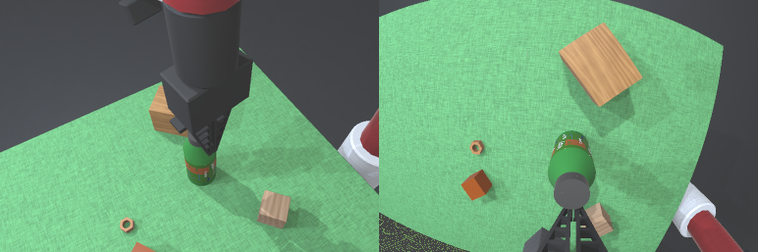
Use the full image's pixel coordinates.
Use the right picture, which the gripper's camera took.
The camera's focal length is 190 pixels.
Looking down the gripper's axis, how far ahead of the tips is the cube at (599, 219)?
Answer:
7.0 cm
lateral offset of the cube at (599, 219) from the gripper fingers?
Answer:
right by 3.7 cm
In your own frame, how far and which ways do you need to move to touch the block at (600, 65)?
Answer:
right by 2.7 cm, up by 13.3 cm, forward by 4.2 cm
In the end effector's frame, what displacement reaches the nut at (473, 147)?
Answer:
left by 15.4 cm, up by 2.9 cm, forward by 9.7 cm
